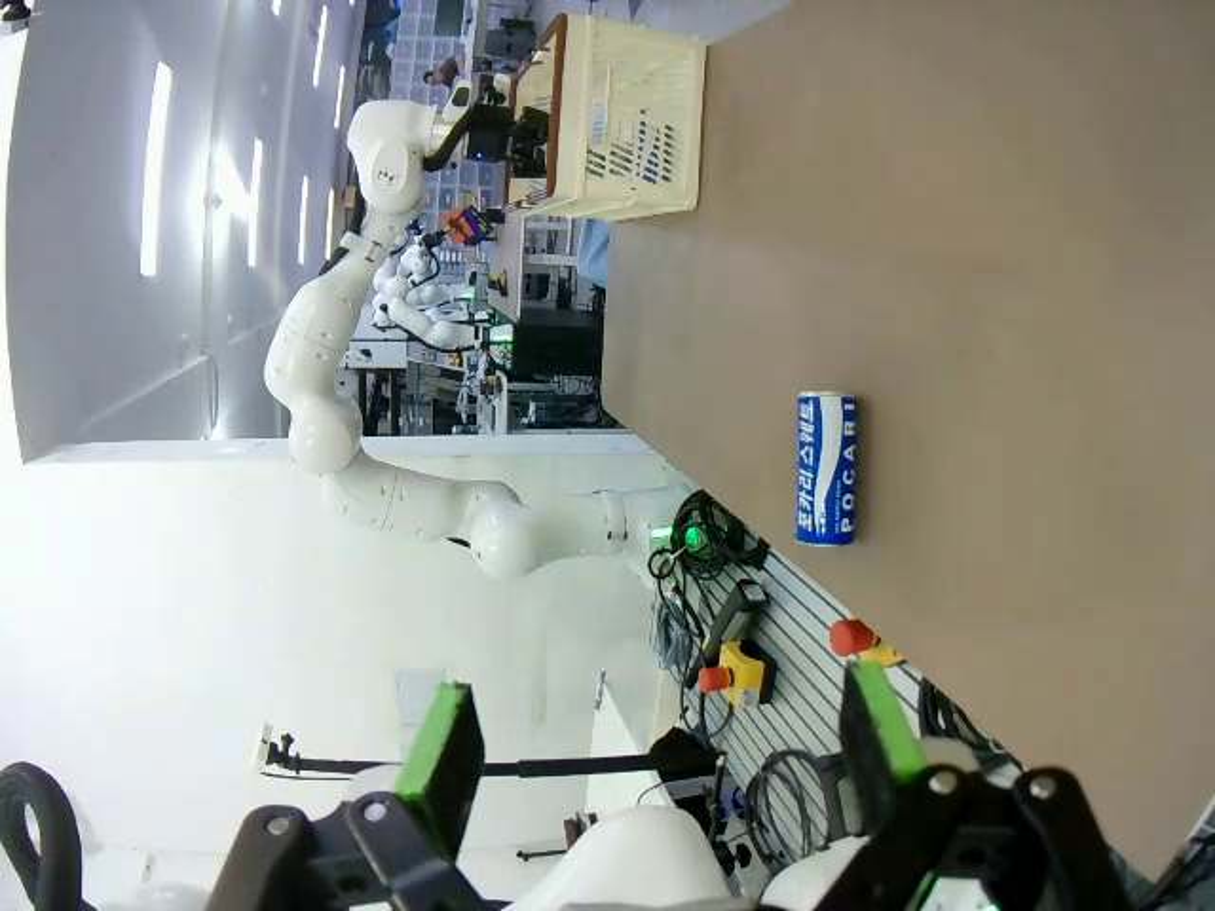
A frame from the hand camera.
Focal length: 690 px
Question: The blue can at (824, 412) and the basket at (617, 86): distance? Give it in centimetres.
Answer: That's roughly 52.5 cm.

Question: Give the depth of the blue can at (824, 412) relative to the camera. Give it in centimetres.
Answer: Roughly 56.4 cm from the viewpoint.

